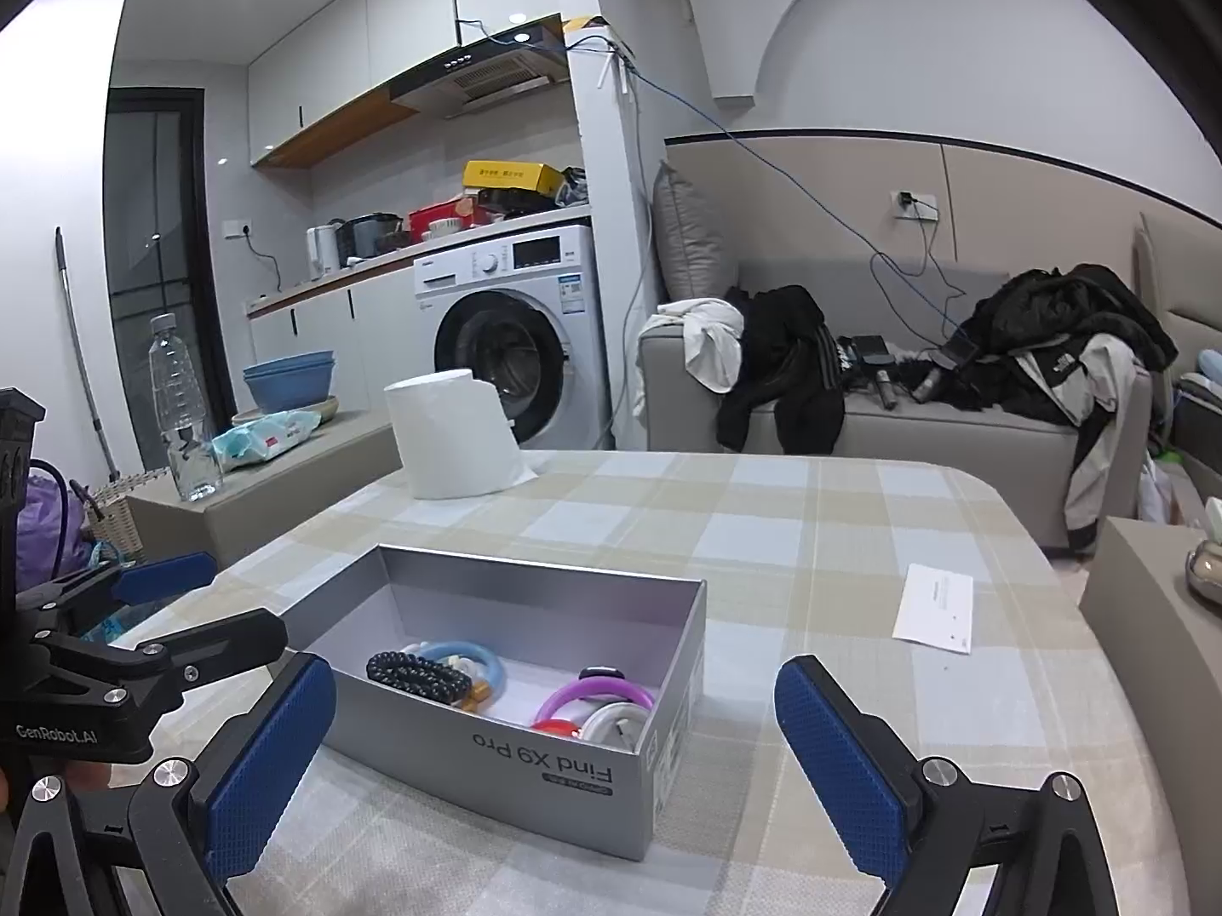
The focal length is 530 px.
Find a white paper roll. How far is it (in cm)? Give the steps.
Location: (456, 443)
Edge pixels: (398, 450), (507, 420)
Size in pixels = √((507 − 398)² + (450 − 420)²) = 113 px
Real size ≈ 11.7 cm
Distance from the camera = focal length × real size ÷ size in pixels = 530 × 11.7 ÷ 113 = 54.9 cm
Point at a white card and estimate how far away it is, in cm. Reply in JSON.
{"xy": [938, 601], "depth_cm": 25.6}
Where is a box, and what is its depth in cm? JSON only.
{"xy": [550, 621], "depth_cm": 25.0}
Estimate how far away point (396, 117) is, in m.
1.81
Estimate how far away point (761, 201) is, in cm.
145.9
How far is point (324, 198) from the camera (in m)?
2.20
